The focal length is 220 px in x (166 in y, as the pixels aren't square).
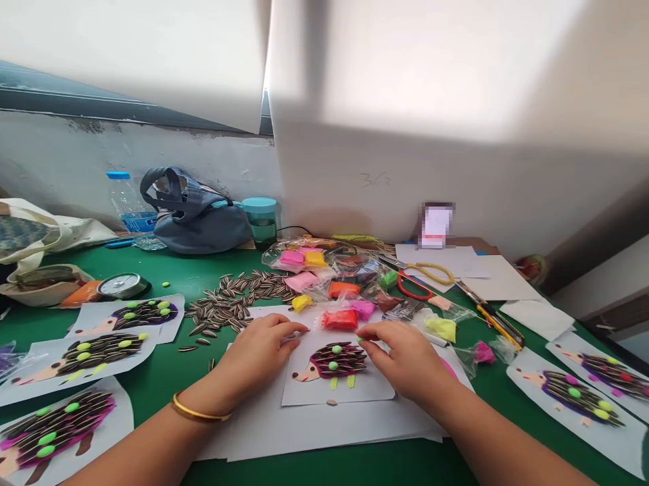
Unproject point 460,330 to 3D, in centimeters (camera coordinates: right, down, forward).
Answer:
(26.9, 22.8, 39.1)

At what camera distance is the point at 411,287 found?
484 millimetres

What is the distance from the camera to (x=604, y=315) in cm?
50.4

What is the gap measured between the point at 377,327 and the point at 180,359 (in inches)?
11.89

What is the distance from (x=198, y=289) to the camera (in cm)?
45.7

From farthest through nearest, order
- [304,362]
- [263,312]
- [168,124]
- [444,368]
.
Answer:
[168,124] > [263,312] > [304,362] > [444,368]

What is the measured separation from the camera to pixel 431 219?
54.4 cm

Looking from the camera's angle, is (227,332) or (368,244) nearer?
(227,332)

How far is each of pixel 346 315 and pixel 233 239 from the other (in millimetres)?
370

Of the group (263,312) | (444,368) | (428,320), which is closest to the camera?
(444,368)

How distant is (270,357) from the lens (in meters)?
0.278

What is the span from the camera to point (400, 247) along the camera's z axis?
0.595m

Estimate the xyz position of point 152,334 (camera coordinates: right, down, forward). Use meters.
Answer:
(-0.268, 0.194, 0.373)

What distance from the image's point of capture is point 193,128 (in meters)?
0.457

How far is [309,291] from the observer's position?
428 mm

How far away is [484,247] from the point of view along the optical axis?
581mm

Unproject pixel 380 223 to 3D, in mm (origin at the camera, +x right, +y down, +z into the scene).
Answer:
(166, -78, 612)

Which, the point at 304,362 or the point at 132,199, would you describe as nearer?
the point at 304,362

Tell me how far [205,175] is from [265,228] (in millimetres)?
204

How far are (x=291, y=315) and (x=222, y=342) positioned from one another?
115 mm

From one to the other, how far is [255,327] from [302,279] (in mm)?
158

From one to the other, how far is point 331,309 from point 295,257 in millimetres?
167

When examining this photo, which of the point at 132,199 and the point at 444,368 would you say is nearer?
the point at 444,368
